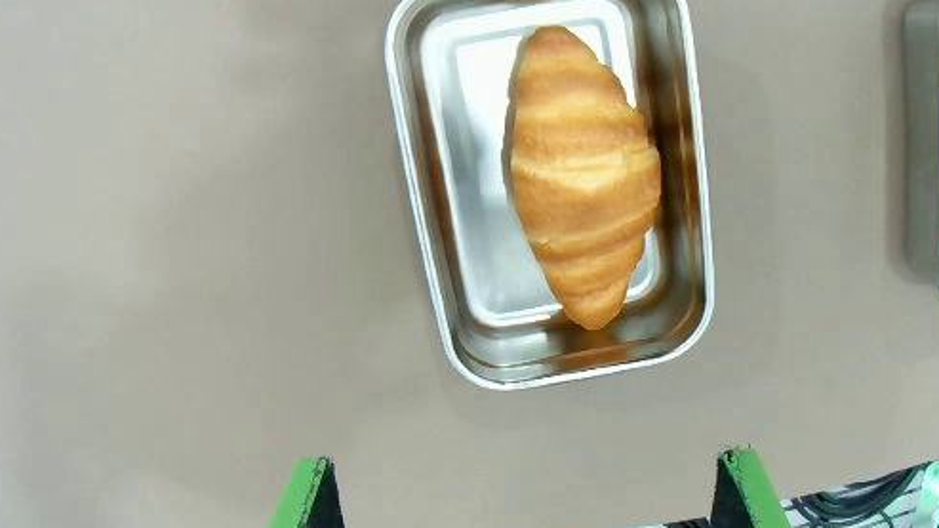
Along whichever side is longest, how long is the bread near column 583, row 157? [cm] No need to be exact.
My estimate is 14 centimeters.
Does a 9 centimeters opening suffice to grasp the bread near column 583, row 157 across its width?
Yes.
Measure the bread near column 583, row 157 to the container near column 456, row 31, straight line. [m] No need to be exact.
Close to 0.09 meters.
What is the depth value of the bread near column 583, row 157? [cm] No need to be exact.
It's roughly 29 centimeters from the lens.
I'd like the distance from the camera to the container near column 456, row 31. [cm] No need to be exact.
Depth: 31 centimeters.
